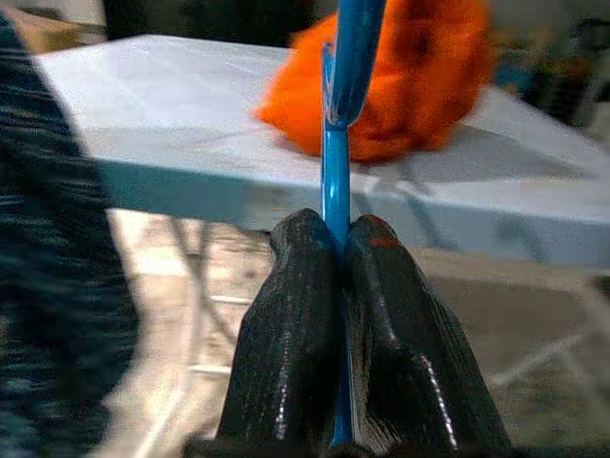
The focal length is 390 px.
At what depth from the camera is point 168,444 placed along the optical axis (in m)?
0.795

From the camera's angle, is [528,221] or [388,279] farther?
[528,221]

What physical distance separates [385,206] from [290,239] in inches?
7.71

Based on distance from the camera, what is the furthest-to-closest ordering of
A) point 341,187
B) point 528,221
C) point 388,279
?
point 528,221, point 341,187, point 388,279

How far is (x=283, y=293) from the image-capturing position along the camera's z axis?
6.6 cm

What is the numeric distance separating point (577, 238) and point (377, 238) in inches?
10.61

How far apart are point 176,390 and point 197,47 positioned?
735 mm

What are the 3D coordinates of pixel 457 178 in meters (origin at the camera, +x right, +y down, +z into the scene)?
(0.120, -0.040, 0.311)

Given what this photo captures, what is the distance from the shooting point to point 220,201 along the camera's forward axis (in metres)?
0.283

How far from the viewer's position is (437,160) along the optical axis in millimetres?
343

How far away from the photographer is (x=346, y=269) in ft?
0.281

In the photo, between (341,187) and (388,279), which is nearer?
(388,279)

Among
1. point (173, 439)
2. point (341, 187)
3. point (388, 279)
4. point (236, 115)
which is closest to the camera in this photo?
point (388, 279)

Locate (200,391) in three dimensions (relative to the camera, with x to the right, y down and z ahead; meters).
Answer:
(-0.242, 0.375, 0.908)

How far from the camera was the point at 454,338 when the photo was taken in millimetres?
62

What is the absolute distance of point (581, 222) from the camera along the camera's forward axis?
274 mm

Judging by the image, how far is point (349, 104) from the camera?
0.320ft

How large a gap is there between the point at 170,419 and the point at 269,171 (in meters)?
0.768

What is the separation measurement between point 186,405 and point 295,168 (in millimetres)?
777

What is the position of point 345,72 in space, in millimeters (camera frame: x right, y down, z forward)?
(9, -37, 91)

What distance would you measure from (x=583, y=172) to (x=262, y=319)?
0.407m

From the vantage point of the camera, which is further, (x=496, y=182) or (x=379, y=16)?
(x=496, y=182)

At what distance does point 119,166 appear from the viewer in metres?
0.267
